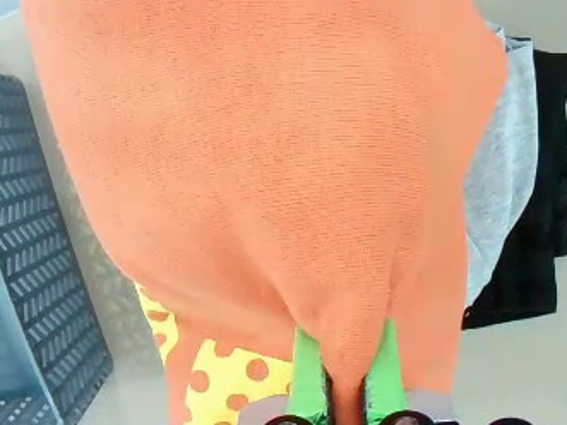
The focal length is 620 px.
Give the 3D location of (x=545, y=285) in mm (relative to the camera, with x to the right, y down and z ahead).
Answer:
(172, 50, 382)

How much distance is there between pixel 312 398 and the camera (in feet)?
0.37

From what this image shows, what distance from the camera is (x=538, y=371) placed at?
0.50 meters

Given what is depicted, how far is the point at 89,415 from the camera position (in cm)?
55.3

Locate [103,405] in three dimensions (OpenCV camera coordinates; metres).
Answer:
(-0.170, 0.181, 0.548)

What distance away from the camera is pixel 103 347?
0.53 m

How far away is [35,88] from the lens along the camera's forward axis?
1.637 ft

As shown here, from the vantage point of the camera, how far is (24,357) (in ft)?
1.77

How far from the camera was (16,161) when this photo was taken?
455mm

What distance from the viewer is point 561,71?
0.38m

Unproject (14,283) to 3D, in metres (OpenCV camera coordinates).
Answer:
(-0.190, 0.052, 0.408)

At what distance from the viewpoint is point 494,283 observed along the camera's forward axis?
393mm
